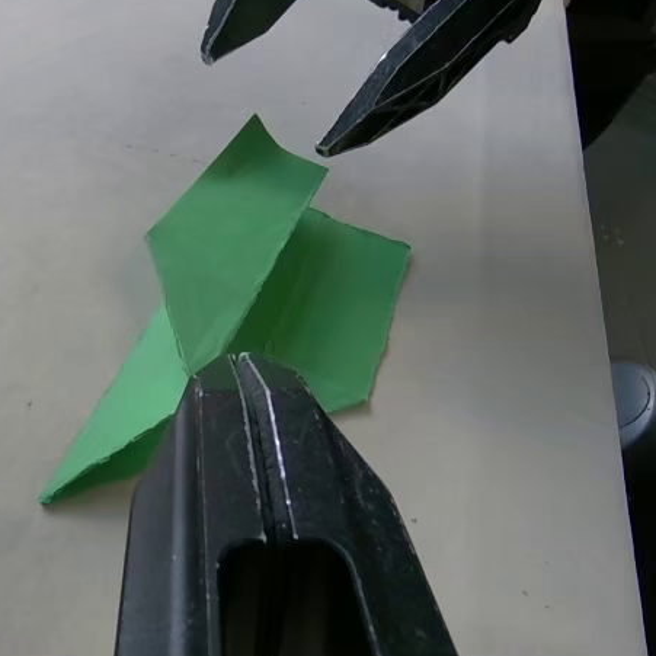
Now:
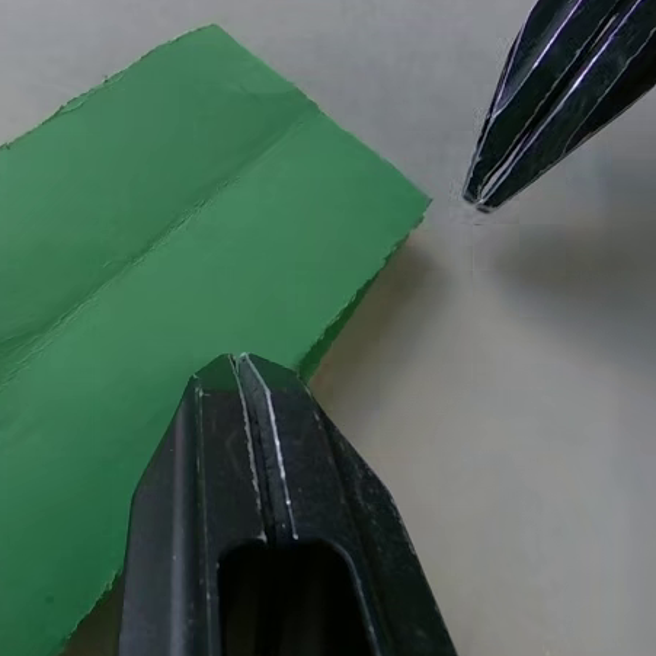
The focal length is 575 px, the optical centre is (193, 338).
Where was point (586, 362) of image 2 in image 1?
[460, 346]
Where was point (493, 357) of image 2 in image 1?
[393, 338]
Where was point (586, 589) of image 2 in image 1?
[445, 487]
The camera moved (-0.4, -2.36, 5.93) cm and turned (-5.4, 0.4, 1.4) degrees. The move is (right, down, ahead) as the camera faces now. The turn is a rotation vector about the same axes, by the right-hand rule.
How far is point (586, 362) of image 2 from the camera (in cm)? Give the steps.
Match in image 1: (460, 346)
Lens distortion: too large to triangulate
Depth ~ 13.3 cm
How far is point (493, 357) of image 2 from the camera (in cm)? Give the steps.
Match in image 1: (393, 338)
Lens distortion: small
Without the rotation = (393, 338) rotated by (5.4, -0.4, -1.4) degrees = (389, 279)
Disparity in x = 389 - 493 = -104 px
Pixels from centre = 389 - 193 = 196 px
Depth = (focal length * move right - pixels from centre * move ahead) / disparity = (575 * (-0.4) - 196 * 5.93) / (-104) = (-230 - 1162.28) / (-104) = -1392.28 / (-104) = 13.4 cm
